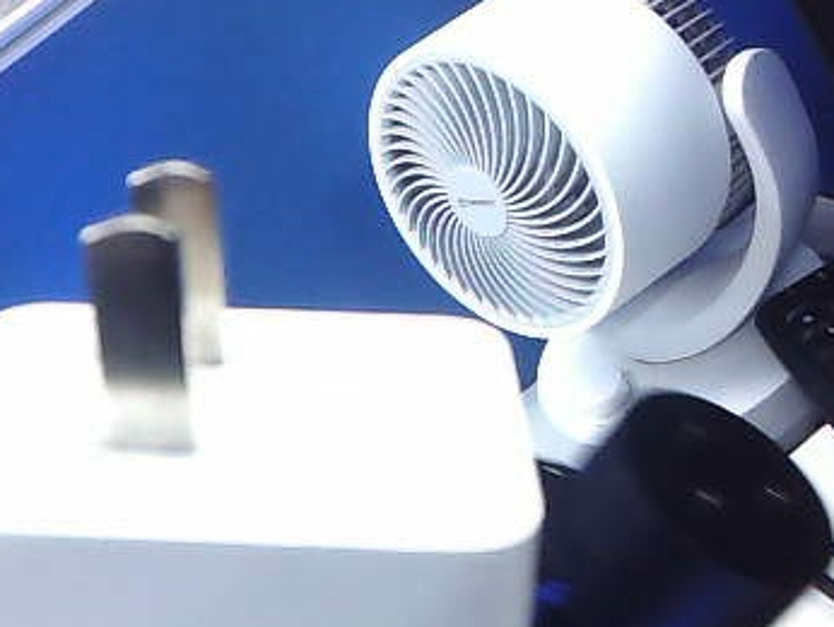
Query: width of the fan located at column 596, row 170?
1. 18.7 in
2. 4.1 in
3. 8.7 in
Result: 3
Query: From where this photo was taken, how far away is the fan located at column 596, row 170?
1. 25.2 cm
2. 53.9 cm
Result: 2
